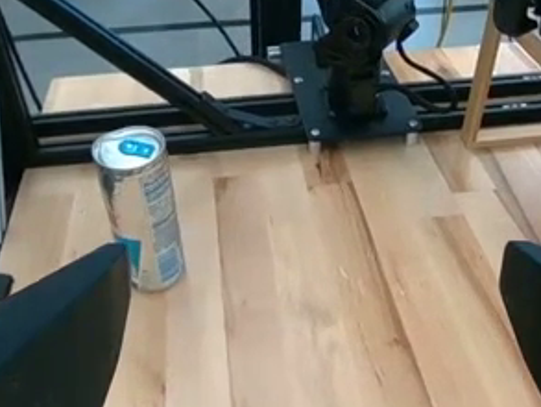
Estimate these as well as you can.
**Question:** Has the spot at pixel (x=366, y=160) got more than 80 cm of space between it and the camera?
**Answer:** No

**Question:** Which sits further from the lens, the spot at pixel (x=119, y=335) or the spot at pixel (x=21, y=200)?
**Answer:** The spot at pixel (x=21, y=200)

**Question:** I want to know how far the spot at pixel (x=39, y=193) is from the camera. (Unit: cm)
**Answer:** 59.2 cm

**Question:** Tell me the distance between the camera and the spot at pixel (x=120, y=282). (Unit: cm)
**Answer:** 10.1 cm

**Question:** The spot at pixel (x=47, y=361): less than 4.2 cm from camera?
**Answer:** No

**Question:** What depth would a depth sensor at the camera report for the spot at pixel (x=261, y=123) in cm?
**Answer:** 63.4 cm

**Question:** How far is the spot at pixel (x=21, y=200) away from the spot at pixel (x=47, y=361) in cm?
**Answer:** 55.4 cm

